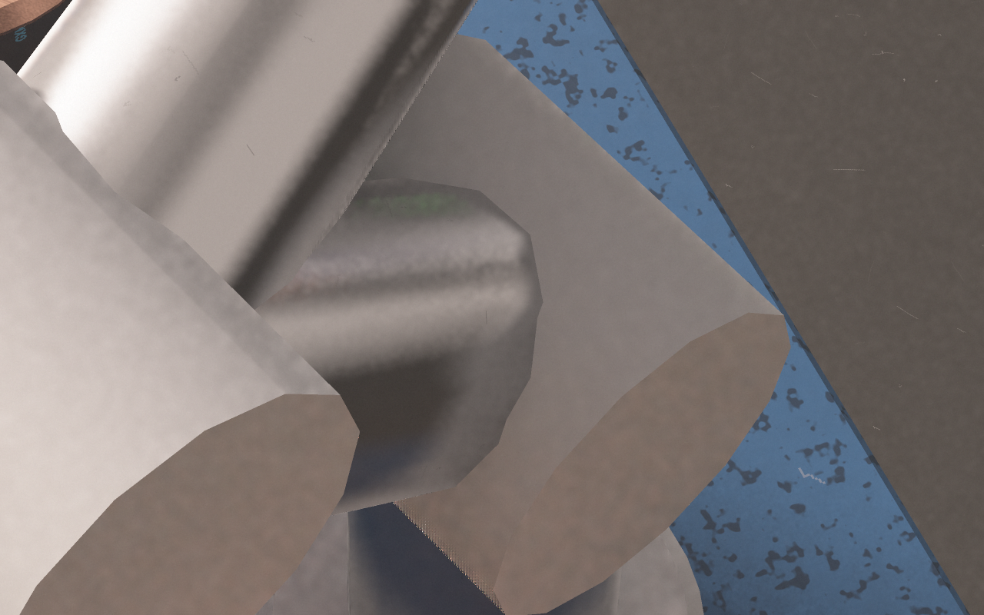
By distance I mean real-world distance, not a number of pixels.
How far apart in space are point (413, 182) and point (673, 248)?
1.88 inches

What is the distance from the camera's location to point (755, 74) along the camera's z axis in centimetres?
201.8

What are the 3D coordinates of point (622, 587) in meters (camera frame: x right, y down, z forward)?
(0.028, 0.060, 0.824)

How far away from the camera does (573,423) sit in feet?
2.171

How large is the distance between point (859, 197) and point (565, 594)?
1286 millimetres

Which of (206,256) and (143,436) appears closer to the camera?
(143,436)

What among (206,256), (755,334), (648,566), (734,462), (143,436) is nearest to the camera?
(143,436)

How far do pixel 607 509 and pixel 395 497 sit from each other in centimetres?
5.4

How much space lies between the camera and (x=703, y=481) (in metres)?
0.725

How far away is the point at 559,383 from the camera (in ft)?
2.178

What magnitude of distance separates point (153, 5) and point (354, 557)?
0.613 ft

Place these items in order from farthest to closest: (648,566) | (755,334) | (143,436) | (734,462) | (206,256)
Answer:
1. (734,462)
2. (648,566)
3. (755,334)
4. (206,256)
5. (143,436)

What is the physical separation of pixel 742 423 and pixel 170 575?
0.571 ft

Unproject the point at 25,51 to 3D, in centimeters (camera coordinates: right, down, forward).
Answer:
(-11.0, -6.0, 90.8)

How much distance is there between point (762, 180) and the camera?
1.985m

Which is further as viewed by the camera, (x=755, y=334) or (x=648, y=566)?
(x=648, y=566)

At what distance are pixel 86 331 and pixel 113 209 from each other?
1.13 inches

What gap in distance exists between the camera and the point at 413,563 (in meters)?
0.741

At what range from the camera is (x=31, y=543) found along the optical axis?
543mm

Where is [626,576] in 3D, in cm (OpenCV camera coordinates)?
(2.9, 5.8, 82.5)

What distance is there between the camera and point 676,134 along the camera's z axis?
0.925 metres

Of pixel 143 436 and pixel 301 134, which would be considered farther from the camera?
pixel 301 134

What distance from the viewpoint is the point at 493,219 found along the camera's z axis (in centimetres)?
67.3
